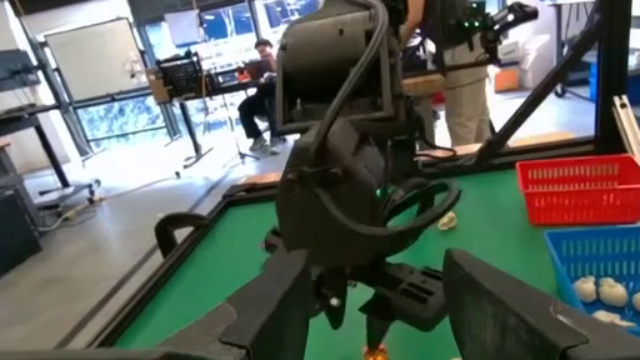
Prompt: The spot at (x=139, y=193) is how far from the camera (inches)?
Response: ~146.0 in

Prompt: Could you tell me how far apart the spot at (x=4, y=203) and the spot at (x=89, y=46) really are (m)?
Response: ~1.846 m

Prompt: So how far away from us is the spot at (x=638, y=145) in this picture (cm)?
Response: ~59.5 cm

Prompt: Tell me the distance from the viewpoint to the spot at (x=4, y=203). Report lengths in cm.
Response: ~267.2 cm

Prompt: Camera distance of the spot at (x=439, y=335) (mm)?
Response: ~379 mm

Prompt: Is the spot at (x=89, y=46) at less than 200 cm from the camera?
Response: no

